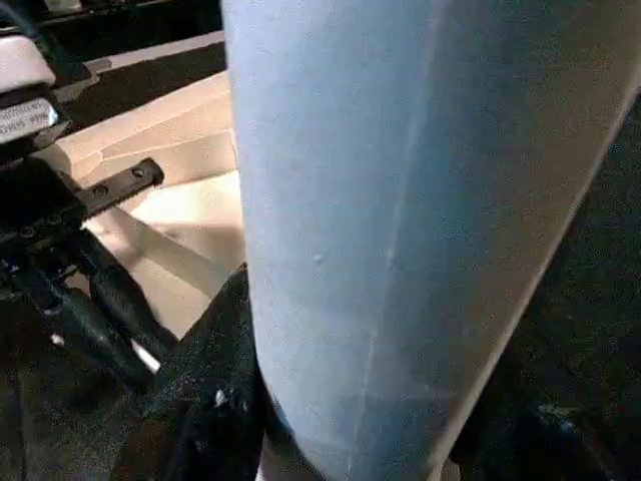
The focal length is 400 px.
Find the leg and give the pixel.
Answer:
[401,231]

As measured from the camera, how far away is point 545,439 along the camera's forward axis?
0.063 metres
